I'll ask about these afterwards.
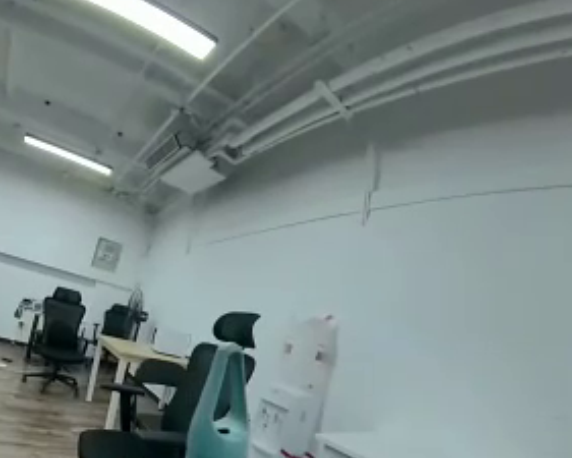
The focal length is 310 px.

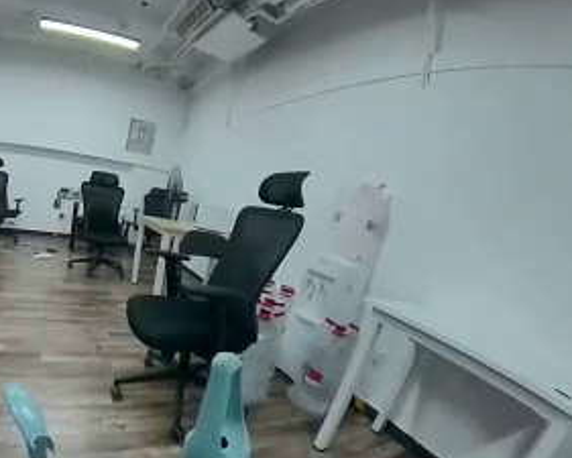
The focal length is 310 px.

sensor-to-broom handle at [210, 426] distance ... 0.08 meters
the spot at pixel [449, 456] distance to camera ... 1.20 meters
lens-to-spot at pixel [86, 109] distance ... 3.98 meters
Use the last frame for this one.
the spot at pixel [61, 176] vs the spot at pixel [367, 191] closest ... the spot at pixel [367, 191]
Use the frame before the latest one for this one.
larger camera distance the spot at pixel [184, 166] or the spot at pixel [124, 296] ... the spot at pixel [124, 296]
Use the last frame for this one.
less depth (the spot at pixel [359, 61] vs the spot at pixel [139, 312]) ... the spot at pixel [139, 312]
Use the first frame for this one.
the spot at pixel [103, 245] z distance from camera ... 4.35 meters
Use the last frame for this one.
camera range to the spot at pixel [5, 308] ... 1.50 meters
